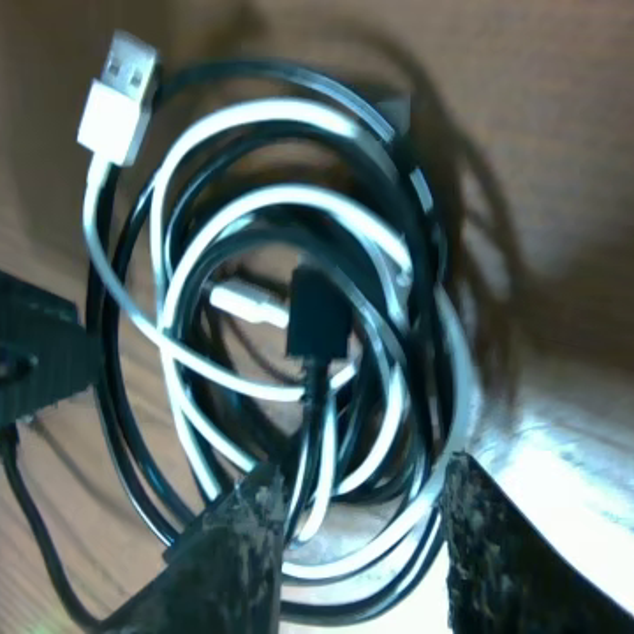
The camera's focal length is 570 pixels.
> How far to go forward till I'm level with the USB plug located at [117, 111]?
8.8 cm from the fingertips.
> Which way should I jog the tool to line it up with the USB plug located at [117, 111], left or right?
Left.
